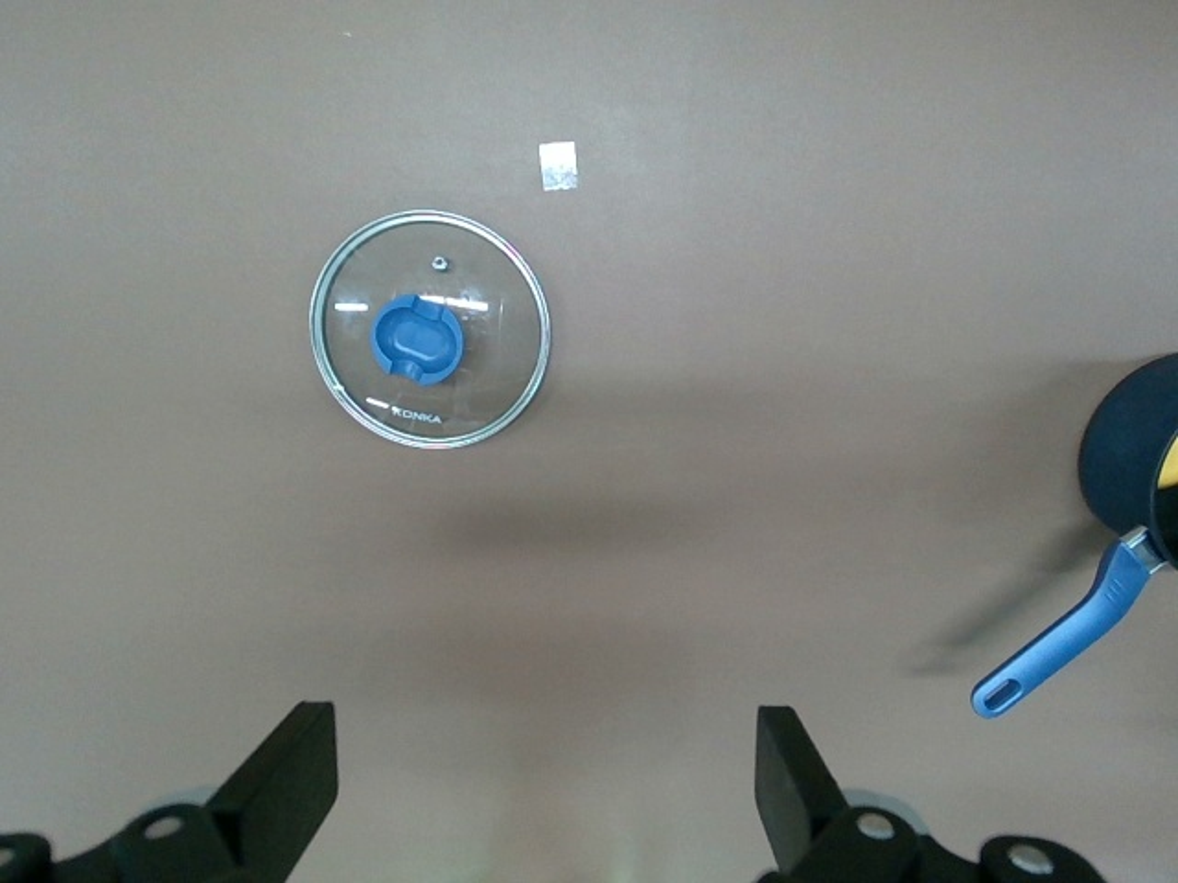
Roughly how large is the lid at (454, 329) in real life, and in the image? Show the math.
Real span ≈ 17.1 cm
Opposite edges: (311, 329), (549, 329)
Apparent span = 549 − 311 = 238 px
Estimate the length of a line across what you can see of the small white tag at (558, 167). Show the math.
Real span ≈ 3.2 cm
Opposite edges: (558, 142), (558, 190)
Apparent span = 190 − 142 = 48 px
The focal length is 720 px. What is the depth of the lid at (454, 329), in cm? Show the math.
Depth = focal length × real span ÷ apparent span = 720 × 17.1 ÷ 238 = 51.7 cm
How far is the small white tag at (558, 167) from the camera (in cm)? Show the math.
Depth = focal length × real span ÷ apparent span = 720 × 3.2 ÷ 48 = 48.0 cm
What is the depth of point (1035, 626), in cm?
60.7
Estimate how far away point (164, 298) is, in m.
0.509
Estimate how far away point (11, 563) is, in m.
0.559
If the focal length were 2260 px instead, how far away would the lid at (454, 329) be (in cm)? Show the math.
Depth = focal length × real span ÷ apparent span = 2260 × 17.1 ÷ 238 = 162.4 cm
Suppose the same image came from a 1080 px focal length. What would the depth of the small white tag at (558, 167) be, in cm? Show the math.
Depth = focal length × real span ÷ apparent span = 1080 × 3.2 ÷ 48 = 72.0 cm
